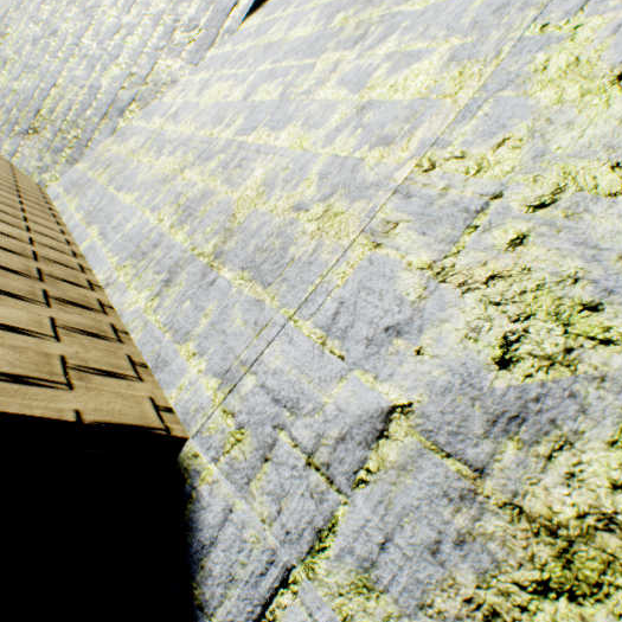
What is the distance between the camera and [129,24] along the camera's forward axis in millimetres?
4722

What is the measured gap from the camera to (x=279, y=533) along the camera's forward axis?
107 centimetres

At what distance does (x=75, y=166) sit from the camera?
451cm

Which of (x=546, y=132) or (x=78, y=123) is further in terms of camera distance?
(x=78, y=123)

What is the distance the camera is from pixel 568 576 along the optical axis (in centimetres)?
79

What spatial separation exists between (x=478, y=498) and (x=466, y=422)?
0.51ft

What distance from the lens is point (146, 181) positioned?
2.84 metres

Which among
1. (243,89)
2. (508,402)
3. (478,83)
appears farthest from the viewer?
(243,89)

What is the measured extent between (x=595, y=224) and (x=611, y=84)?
1.79 ft

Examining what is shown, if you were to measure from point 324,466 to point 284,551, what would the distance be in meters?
0.25

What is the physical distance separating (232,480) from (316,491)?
0.94 ft

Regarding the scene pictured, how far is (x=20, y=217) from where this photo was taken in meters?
2.64

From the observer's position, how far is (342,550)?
3.23 feet

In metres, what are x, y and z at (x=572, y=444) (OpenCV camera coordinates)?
(0.53, 0.27, 0.83)

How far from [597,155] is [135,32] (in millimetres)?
5698

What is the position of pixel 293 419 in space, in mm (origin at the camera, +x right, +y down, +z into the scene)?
(-56, 317, 1133)

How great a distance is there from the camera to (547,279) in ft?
3.23

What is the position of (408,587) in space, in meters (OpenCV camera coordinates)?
(0.21, 0.61, 0.90)

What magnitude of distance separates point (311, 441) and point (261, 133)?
1879 mm

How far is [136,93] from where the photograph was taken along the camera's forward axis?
4323 millimetres

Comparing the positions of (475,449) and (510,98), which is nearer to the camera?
(475,449)

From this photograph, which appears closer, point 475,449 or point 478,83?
point 475,449

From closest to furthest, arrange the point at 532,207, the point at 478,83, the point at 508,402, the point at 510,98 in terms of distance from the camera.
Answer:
the point at 508,402, the point at 532,207, the point at 510,98, the point at 478,83
